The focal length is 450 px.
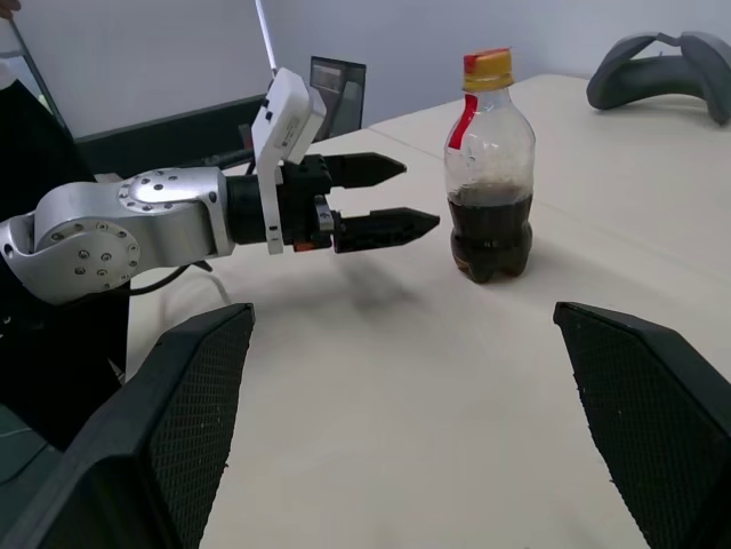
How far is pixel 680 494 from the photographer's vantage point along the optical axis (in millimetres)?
66

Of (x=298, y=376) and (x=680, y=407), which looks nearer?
(x=680, y=407)

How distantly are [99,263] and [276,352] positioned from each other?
12.6 cm

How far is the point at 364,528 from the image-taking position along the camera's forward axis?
0.20 metres

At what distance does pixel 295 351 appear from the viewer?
312 millimetres

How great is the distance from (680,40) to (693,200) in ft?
0.84

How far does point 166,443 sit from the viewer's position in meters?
0.06

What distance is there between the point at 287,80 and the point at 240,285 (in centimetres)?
19.5

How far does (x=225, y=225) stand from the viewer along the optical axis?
292 mm

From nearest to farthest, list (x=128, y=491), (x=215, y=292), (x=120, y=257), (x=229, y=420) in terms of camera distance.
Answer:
1. (x=128, y=491)
2. (x=229, y=420)
3. (x=120, y=257)
4. (x=215, y=292)

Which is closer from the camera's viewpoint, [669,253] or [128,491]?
[128,491]

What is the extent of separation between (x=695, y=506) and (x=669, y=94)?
0.72m

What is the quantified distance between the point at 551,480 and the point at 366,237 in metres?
0.18

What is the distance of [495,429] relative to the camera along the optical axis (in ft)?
0.77

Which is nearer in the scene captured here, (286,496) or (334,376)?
(286,496)

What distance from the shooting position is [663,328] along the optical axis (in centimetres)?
7.6

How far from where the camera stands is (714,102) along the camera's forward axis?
1.608ft

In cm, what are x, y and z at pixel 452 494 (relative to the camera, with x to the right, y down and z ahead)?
(4.3, 10.3, 21.2)

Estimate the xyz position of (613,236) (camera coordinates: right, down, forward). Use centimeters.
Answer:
(20.4, -3.4, 36.0)

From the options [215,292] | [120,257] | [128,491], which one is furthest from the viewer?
[215,292]

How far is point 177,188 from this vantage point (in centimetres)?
28.4

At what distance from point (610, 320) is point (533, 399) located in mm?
181

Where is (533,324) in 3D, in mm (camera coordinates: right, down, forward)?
(113, 31, 294)
